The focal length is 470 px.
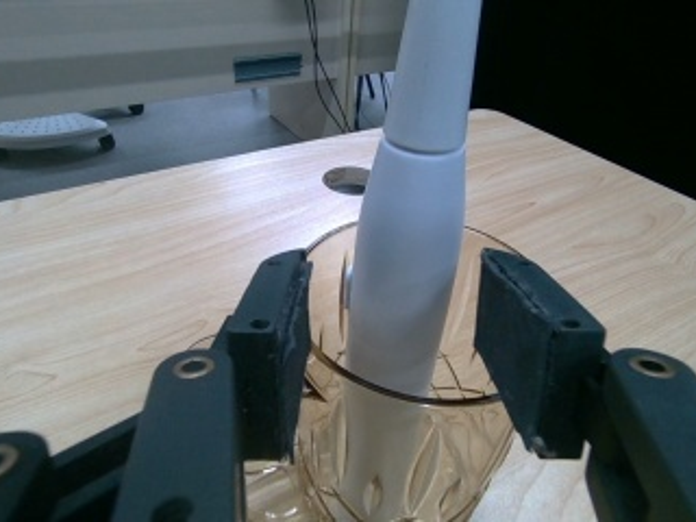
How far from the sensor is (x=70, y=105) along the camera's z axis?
1151mm

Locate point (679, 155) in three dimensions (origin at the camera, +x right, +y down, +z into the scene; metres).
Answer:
(0.736, -0.234, 1.042)

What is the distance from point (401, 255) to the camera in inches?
3.77

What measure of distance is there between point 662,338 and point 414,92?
0.857 ft

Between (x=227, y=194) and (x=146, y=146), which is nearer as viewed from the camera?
(x=227, y=194)

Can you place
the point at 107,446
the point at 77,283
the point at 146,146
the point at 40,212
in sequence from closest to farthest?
the point at 107,446
the point at 77,283
the point at 40,212
the point at 146,146

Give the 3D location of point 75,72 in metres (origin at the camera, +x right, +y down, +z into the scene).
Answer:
(-0.651, -0.449, 1.114)

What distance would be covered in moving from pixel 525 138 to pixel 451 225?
0.448 meters

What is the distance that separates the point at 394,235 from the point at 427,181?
13 millimetres

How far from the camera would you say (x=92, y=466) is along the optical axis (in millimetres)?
62

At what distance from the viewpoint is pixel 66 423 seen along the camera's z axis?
20.4cm

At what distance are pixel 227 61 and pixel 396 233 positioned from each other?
134.9 cm

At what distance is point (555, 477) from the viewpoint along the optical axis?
198 millimetres

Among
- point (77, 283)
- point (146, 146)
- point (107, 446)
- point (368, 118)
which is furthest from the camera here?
point (368, 118)

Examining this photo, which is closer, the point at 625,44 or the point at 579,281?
the point at 579,281

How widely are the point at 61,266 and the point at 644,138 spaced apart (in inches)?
48.13

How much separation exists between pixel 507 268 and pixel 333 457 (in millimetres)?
73

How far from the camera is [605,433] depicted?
0.068 m

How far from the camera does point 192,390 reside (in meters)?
0.063

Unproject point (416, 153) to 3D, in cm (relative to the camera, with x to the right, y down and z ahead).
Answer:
(1.3, -2.0, 8.8)

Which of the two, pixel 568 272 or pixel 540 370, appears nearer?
pixel 540 370

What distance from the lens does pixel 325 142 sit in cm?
45.2

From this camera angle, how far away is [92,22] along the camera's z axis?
1.074 m
